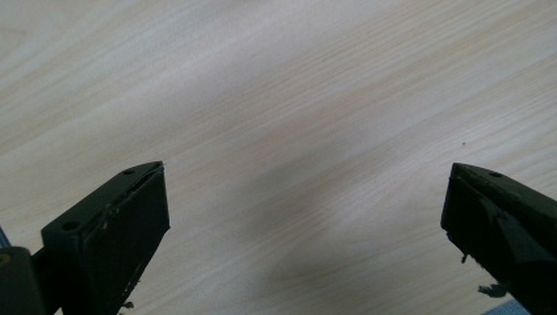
> What is the depth value of the spot at (389, 301) in cm?
around 15.0cm
> I want to know how far the spot at (167, 28) is from the spot at (359, 74). (Unit: cm)
around 9.9cm
> How far would I have to move to get from the spot at (141, 148) to the spot at (456, 58) in a straight line in cm?
around 16.7cm
> What's the range from the camera to the spot at (141, 148) in cm?
around 14.6cm
